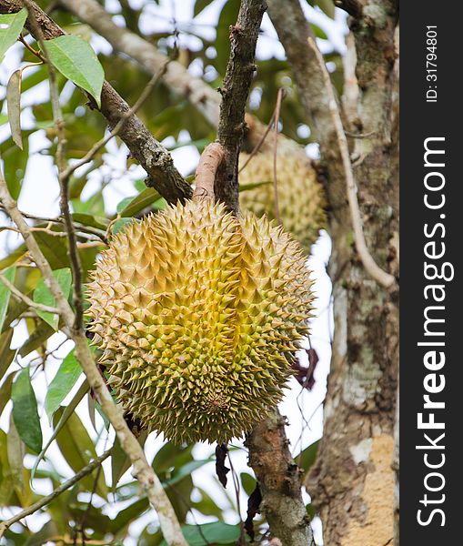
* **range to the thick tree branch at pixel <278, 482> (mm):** 1094
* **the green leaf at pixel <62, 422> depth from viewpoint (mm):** 1095
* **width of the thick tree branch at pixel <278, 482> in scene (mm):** 39
